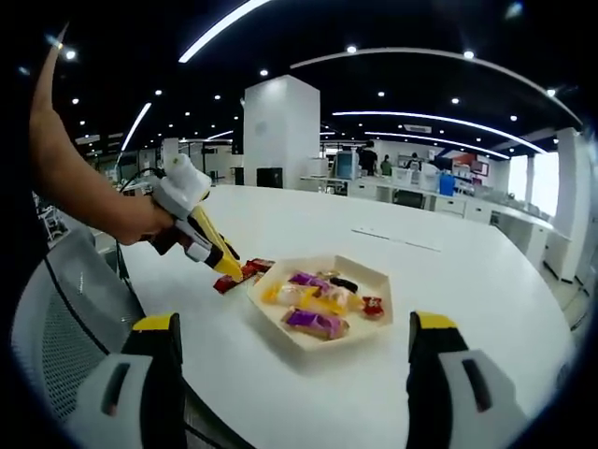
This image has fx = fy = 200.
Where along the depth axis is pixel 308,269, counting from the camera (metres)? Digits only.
0.358
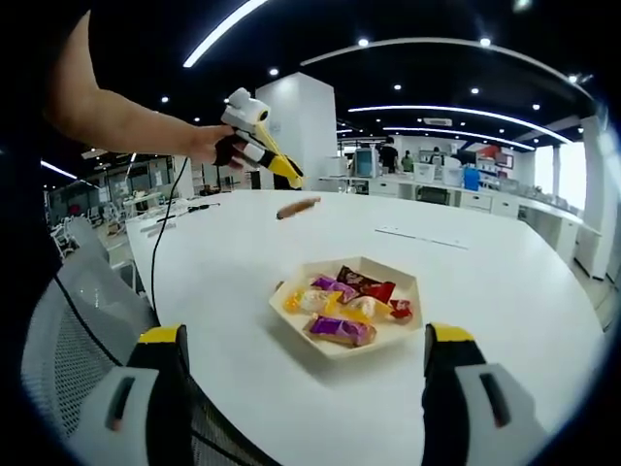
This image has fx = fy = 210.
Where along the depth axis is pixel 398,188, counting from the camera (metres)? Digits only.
2.267
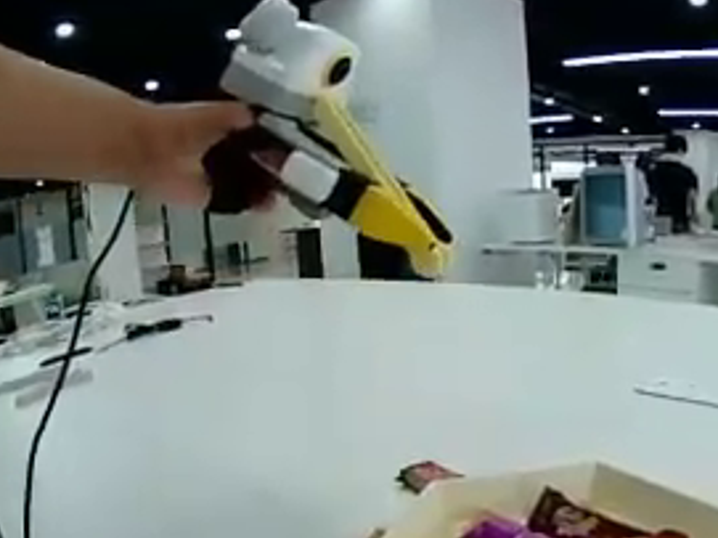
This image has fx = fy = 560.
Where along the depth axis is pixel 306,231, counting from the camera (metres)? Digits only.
4.048
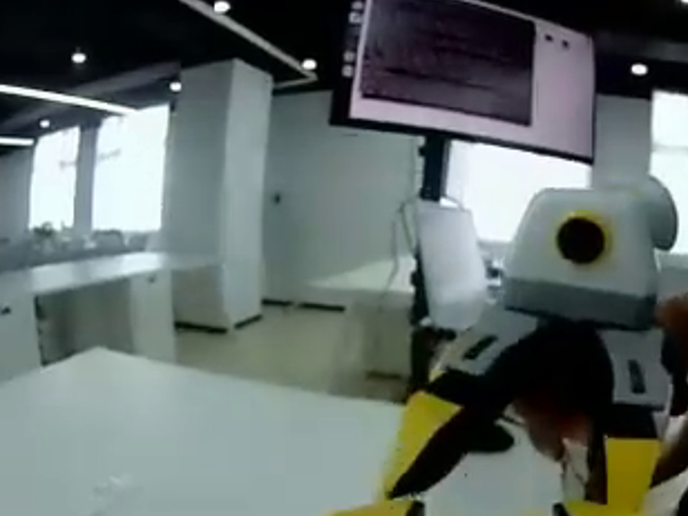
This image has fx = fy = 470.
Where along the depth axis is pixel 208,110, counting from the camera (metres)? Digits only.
4.344
